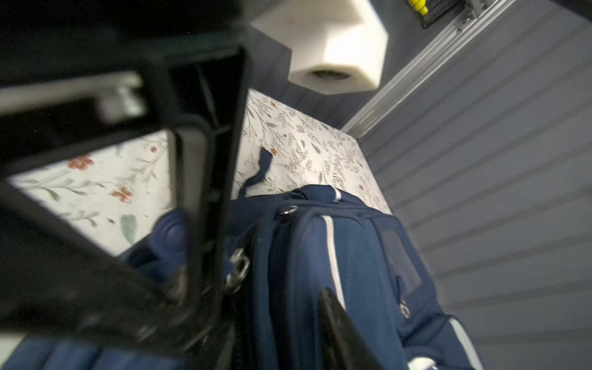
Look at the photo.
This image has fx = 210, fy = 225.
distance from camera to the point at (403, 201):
55.2 cm
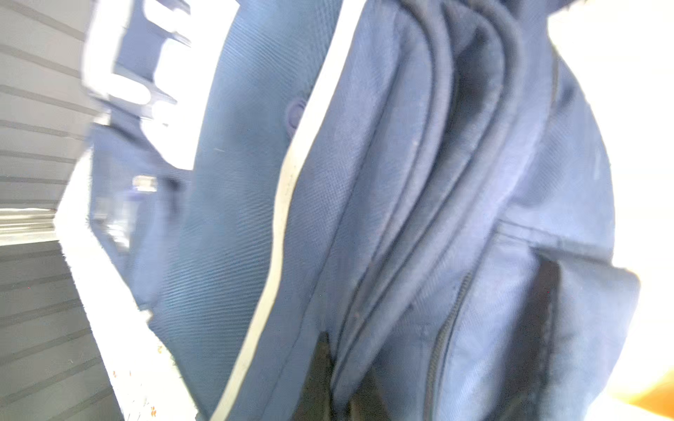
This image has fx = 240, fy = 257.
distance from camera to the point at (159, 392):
32.9 cm
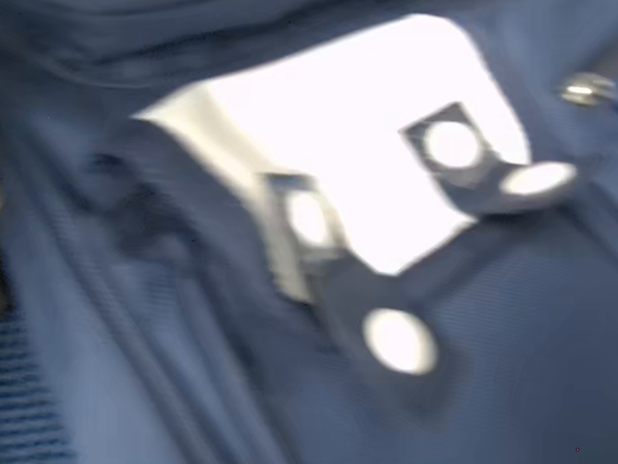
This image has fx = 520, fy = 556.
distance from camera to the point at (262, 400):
11.1 cm
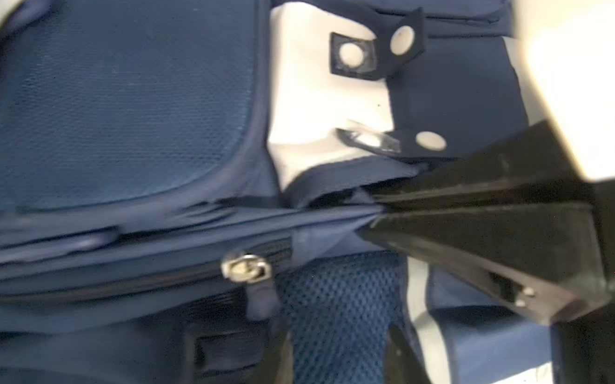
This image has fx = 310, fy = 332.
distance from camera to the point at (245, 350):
12.9 cm
